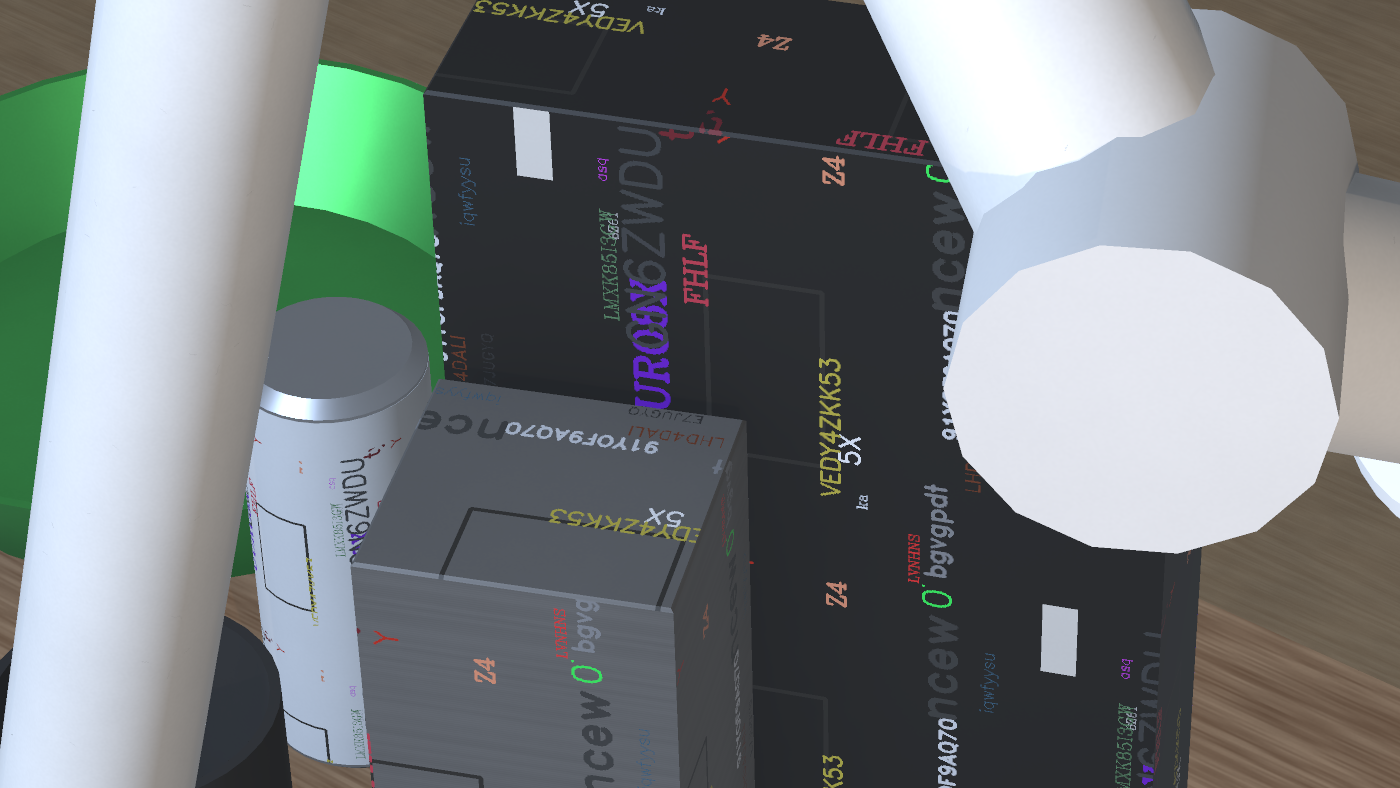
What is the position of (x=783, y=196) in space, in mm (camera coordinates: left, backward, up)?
(-19, -1017, 46)

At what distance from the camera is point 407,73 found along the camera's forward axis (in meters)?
2.877

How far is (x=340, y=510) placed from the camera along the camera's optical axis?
1188 millimetres

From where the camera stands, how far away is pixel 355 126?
145.0 cm

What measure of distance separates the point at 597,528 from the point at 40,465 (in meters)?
0.145

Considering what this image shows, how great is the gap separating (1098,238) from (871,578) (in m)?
0.456

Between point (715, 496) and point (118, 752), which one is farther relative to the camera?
point (715, 496)

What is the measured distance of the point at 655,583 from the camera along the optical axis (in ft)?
3.289

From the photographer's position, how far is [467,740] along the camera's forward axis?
1.037 metres

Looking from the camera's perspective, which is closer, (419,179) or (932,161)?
(932,161)

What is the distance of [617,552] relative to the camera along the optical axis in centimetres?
101.1

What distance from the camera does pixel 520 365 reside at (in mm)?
1070

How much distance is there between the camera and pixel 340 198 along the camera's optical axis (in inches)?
57.29

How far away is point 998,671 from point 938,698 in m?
0.019

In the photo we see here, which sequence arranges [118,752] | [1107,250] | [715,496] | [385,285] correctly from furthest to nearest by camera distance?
[385,285]
[715,496]
[118,752]
[1107,250]

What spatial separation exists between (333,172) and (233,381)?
0.558m

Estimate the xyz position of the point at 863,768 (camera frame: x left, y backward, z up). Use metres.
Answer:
(-0.042, -1.122, -0.095)

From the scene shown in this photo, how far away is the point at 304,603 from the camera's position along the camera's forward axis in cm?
121.2

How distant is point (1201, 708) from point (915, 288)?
0.283 metres

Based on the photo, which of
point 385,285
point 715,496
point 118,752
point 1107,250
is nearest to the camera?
point 1107,250

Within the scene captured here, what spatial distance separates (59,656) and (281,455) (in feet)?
0.776

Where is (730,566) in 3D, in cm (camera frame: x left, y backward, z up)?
(-0.7, -105.4, -4.1)

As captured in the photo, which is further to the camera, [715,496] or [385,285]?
[385,285]
